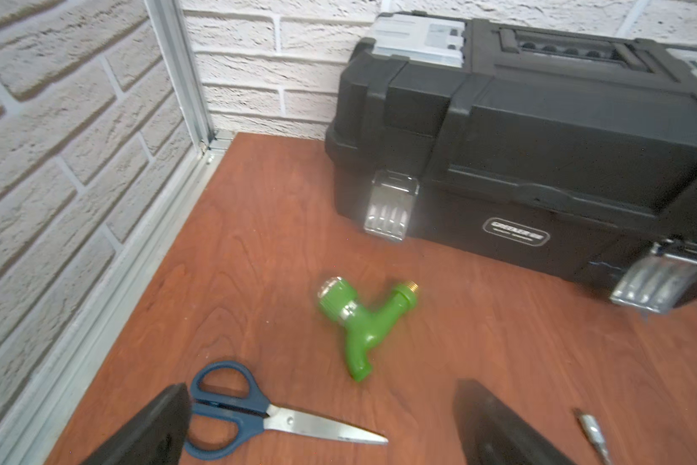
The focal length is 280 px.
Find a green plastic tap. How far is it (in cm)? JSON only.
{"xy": [368, 325], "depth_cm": 26.4}
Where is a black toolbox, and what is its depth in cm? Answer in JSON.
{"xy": [542, 150], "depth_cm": 23.6}
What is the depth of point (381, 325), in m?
0.267
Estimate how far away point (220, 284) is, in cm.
31.6
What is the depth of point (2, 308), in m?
0.255
